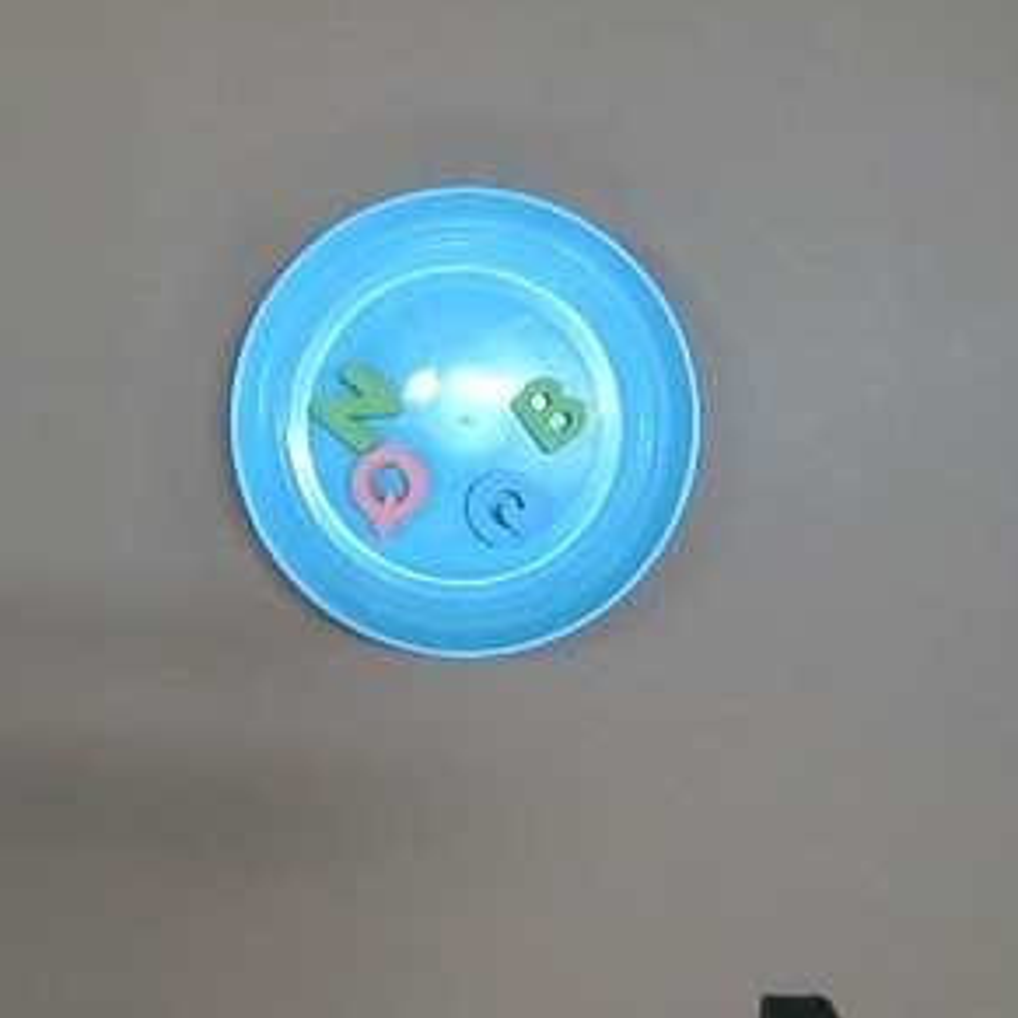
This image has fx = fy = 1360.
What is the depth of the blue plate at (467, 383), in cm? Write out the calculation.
Actual size ~ 19.7 cm
Edges: (465, 190), (465, 655)
Size in the image = 655 - 190 = 465 px
Depth = focal length * actual size / size in the image = 1360 * 19.7 / 465 = 57.6 cm
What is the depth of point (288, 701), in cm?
59.9
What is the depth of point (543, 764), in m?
0.603
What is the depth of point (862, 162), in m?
0.595
